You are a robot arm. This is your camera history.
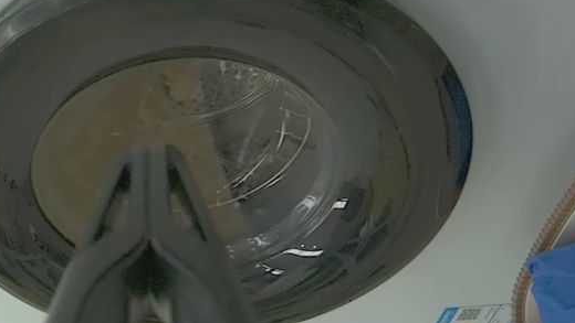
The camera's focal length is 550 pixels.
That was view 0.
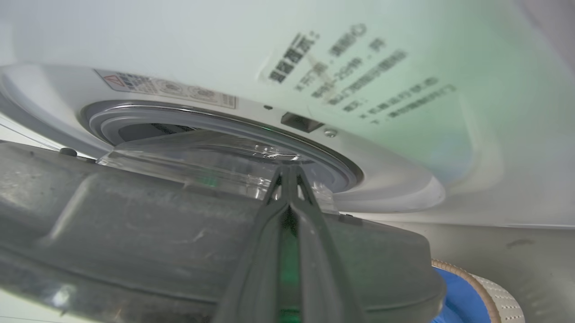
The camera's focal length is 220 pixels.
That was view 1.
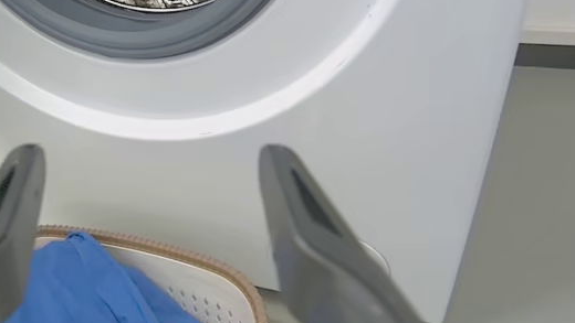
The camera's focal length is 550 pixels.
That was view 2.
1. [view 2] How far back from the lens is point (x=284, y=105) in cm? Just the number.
47.4
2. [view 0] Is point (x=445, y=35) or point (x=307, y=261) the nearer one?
point (x=445, y=35)
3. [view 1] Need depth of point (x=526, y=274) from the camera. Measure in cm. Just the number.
34.5
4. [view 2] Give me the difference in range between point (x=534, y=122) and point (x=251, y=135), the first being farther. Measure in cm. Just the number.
44.3
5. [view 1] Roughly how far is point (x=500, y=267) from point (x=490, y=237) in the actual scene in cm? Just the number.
5.2
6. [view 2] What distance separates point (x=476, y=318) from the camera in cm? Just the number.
66.8
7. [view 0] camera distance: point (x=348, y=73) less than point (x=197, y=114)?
Yes
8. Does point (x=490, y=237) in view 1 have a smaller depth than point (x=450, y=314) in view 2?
Yes
